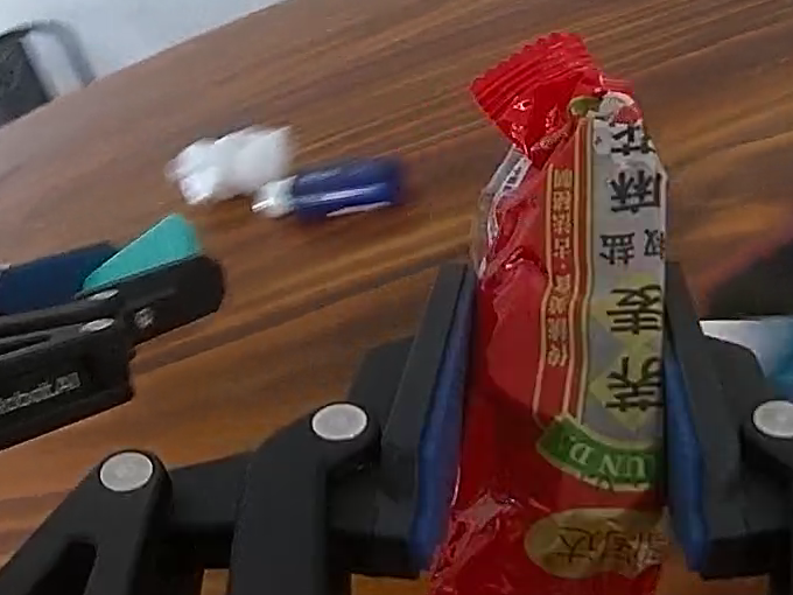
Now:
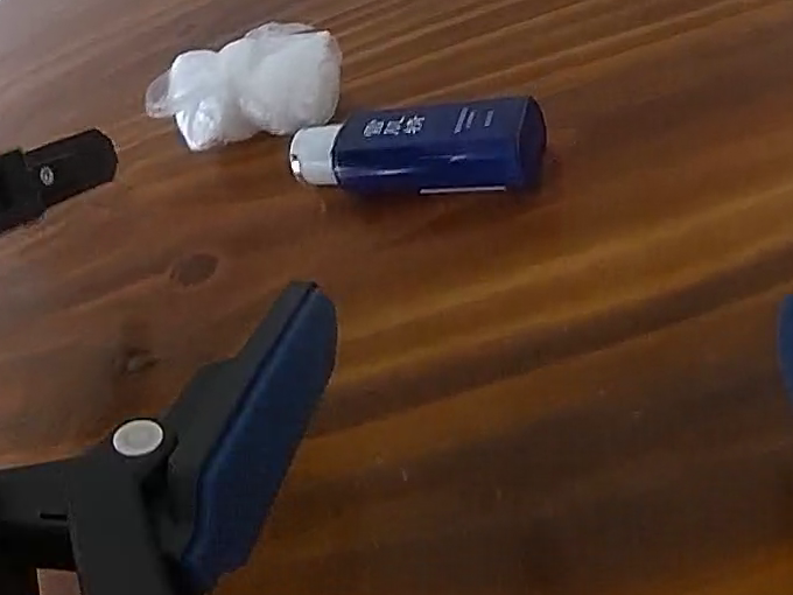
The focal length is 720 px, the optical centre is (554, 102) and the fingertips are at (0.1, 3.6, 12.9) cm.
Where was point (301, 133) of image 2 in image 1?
[268, 187]
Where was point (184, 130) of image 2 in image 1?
[186, 191]
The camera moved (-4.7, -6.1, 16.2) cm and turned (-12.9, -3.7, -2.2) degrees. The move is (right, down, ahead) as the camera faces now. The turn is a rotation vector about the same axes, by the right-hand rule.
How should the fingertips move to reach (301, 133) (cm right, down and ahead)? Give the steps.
Match in image 1: (268, 187)
Lens distortion: large, but it mostly cancels out here
Without the rotation = (268, 187) rotated by (12.9, 3.7, 2.2) degrees = (321, 14)
Shift in y = 14 - 133 = -119 px
Pixels from centre = 14 - 102 = -88 px
Depth = (focal length × move down - pixels from centre × move ahead) / shift = (720 × (-6.1) - (-88) × 16.2) / (-119) = (-4392 - (-1425.6)) / (-119) = -2966.4 / (-119) = 24.9 cm
Right of the camera ≈ -9.1 cm
Down from the camera ≈ 1.1 cm
From the fingertips = (right, down, depth) - fingertips = (-9.1, 1.1, 24.9) - (0.1, 3.6, 12.9) = (-9.2, -2.5, 12.0) cm
Is that point where the fingertips would close? no
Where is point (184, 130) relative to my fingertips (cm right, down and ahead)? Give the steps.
Match in image 1: (186, 191)
Lens distortion: large, but it mostly cancels out here
Without the rotation = (186, 191) rotated by (12.9, 3.7, 2.2) degrees = (243, 15)
Shift in y = 15 - 130 = -115 px
Pixels from centre = 15 - 102 = -87 px
Depth = (focal length × move down - pixels from centre × move ahead) / shift = (720 × (-6.1) - (-87) × 16.2) / (-115) = (-4392 - (-1409.4)) / (-115) = -2982.6 / (-115) = 25.9 cm
Right of the camera ≈ -14.7 cm
Down from the camera ≈ 1.1 cm
From the fingertips = (right, down, depth) - fingertips = (-14.7, 1.1, 25.9) - (0.1, 3.6, 12.9) = (-14.8, -2.5, 13.0) cm
Is that point where the fingertips would close? no
